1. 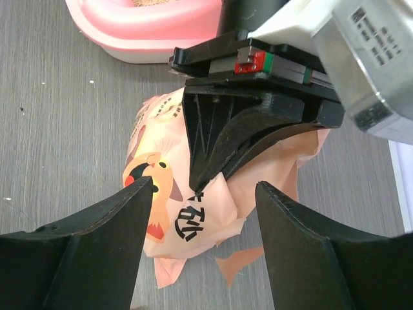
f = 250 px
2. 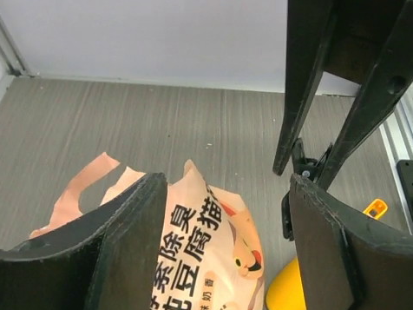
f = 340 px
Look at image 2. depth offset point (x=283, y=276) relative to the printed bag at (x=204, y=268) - 130mm
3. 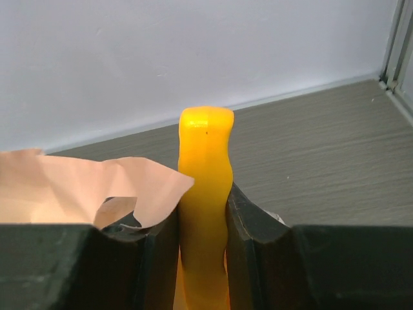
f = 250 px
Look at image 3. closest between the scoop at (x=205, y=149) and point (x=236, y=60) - the scoop at (x=205, y=149)
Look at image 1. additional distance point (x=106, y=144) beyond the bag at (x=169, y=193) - 131mm
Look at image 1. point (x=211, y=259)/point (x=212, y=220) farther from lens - point (x=211, y=259)
